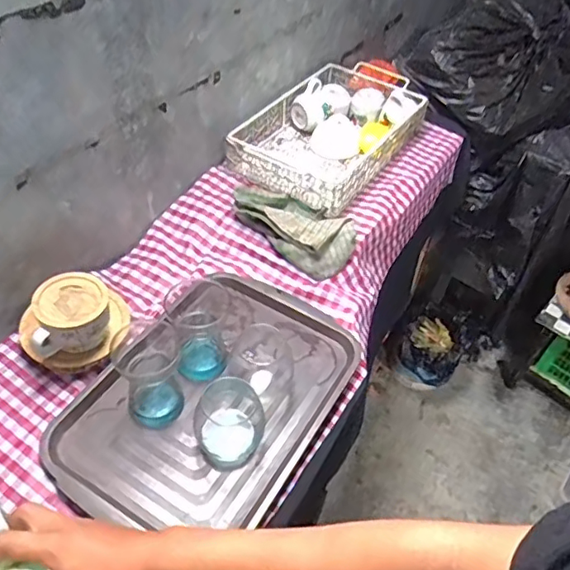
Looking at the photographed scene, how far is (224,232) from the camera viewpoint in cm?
103.2

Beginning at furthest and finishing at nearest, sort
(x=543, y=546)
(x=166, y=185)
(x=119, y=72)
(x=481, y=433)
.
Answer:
(x=481, y=433), (x=166, y=185), (x=119, y=72), (x=543, y=546)

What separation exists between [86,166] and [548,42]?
45.22 inches

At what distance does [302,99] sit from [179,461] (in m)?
0.809

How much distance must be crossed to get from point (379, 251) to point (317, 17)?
534 millimetres

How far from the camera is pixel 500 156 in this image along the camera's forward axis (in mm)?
1329

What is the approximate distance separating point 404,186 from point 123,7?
2.170 ft

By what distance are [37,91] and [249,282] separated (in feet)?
1.415

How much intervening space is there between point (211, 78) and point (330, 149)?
0.997 ft

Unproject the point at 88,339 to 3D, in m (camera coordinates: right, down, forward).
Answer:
(-0.272, 0.076, 0.767)

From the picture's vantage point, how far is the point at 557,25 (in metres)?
1.384

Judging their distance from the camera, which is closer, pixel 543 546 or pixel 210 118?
pixel 543 546

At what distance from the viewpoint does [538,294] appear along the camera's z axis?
1689mm

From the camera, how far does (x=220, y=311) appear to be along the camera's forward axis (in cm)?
89.2

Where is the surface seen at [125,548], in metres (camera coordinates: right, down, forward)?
(-0.127, 0.208, 0.437)

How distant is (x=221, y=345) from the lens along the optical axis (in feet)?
2.786

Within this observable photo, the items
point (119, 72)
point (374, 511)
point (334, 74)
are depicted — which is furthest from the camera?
point (374, 511)

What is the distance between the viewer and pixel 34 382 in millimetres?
808

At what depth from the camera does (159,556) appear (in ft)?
1.402

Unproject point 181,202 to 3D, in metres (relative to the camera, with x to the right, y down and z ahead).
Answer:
(-0.199, -0.157, 1.065)

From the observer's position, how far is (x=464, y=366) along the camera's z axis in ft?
5.906

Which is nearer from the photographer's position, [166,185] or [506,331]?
[166,185]

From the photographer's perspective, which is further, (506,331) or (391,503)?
(506,331)
